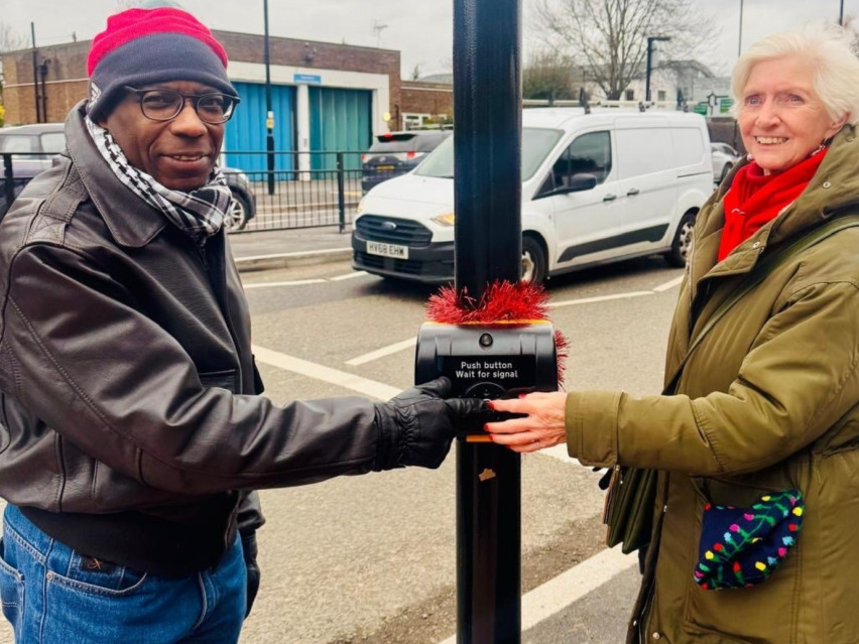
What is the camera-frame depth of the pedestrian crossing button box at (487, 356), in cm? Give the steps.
Edge pixels: (415, 361), (559, 361)
Physical size parallel to the image plane ≈ 27.5 cm
Apparent size = 559 - 415 = 144 px
Focal length ≈ 910 px
Distance from the camera = focal length × physical size / apparent size = 910 × 27.5 / 144 = 173.8 cm
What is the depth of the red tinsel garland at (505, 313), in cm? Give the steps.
Edge pixels: (428, 299), (565, 366)
Physical size parallel to the image plane ≈ 30.3 cm
Apparent size = √((565 - 428)² + (366 - 299)²) = 153 px
Distance from the camera = focal length × physical size / apparent size = 910 × 30.3 / 153 = 180.2 cm
